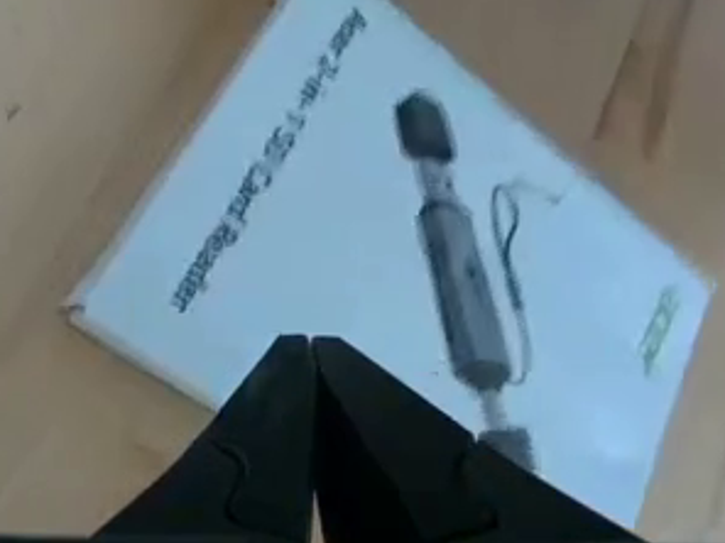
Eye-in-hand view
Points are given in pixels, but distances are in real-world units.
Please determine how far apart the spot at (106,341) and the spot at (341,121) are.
6.0 cm
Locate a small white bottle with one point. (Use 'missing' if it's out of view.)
missing
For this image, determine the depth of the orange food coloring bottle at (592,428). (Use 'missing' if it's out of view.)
missing
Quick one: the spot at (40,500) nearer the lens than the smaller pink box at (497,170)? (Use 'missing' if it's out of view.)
missing
